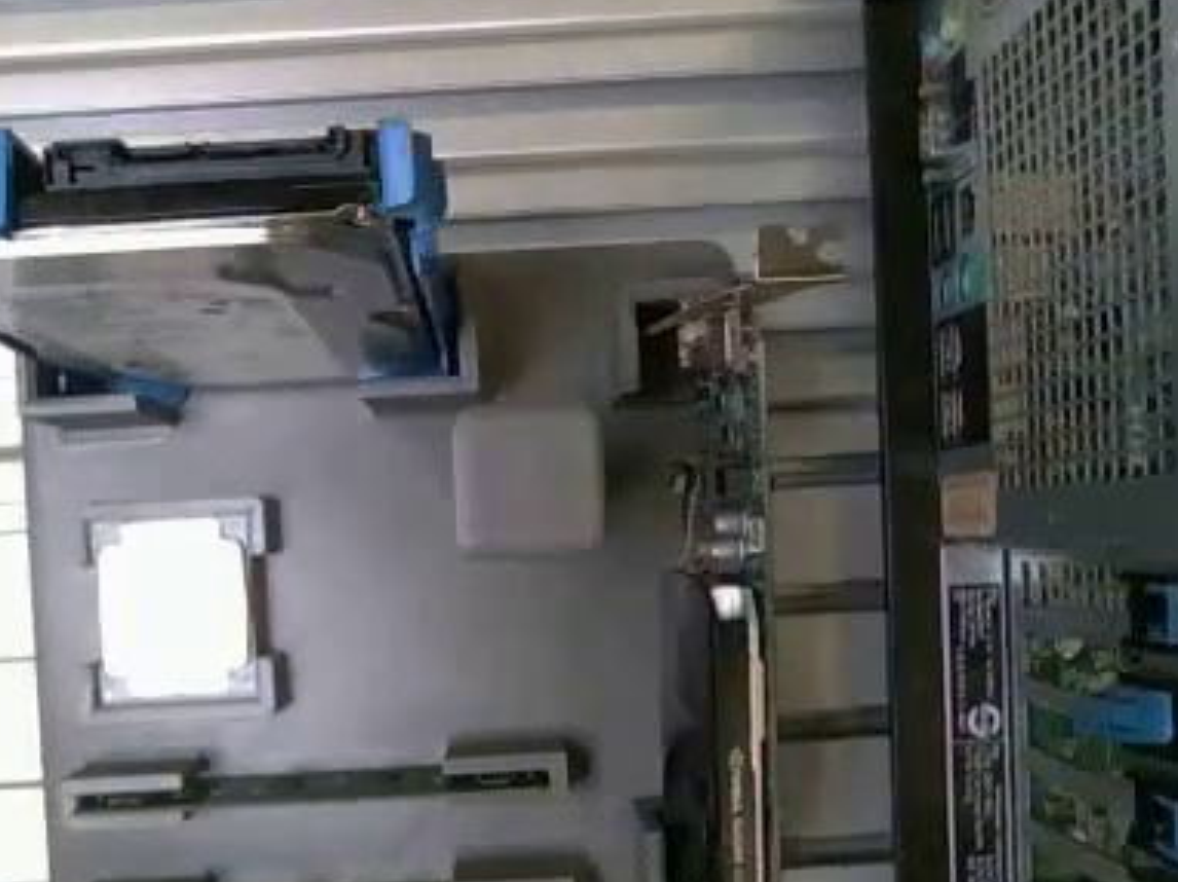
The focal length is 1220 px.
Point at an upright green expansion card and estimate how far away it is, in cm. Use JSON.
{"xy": [723, 646], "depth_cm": 29.4}
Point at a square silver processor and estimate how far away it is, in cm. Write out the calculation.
Pixel: (174, 605)
Opposite edges: (177, 503), (187, 704)
Apparent span = √((187 − 177)² + (704 − 503)²) = 201 px
Actual span ≈ 5.9 cm
Depth = focal length × actual span ÷ apparent span = 1220 × 5.9 ÷ 201 = 35.8 cm
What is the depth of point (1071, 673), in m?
0.316
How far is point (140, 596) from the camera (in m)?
0.354
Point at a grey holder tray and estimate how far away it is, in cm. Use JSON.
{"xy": [538, 470], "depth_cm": 22.9}
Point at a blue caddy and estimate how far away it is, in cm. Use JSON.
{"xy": [140, 257], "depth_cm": 22.9}
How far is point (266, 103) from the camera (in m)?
0.377
